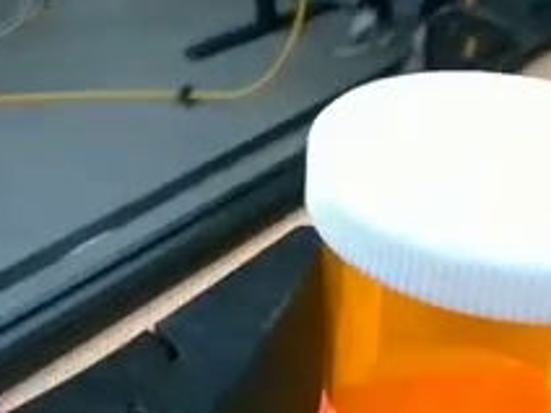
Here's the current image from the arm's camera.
Prompt: What depth does the camera see the orange bottle seen at x=505, y=302 at (m)? Answer in a sentence.
Response: As far as I can tell, the orange bottle seen at x=505, y=302 is 0.077 m from the camera.

Prompt: What's the z-distance of point x=102, y=338 from the camera (m)? Answer in a sentence.
Response: From the viewpoint of this photo, point x=102, y=338 is 0.370 m away.

Prompt: Is point x=471, y=284 in front of point x=185, y=92, as seen from the camera? True or false?
Response: true

Prompt: Which is the more faraway one, point x=378, y=61 or point x=474, y=170? Answer in a sentence.
Response: In terms of distance to the camera, between point x=378, y=61 and point x=474, y=170 the larger belongs to point x=378, y=61.

Prompt: From the camera, how far is point x=432, y=55 (m)? Tell me briefly.
Response: The image puts point x=432, y=55 at a depth of 0.620 m.

Prompt: Find the depth of point x=409, y=312. (Unit: m) Tell me briefly.
Response: The distance between the lens and point x=409, y=312 is 0.082 m.

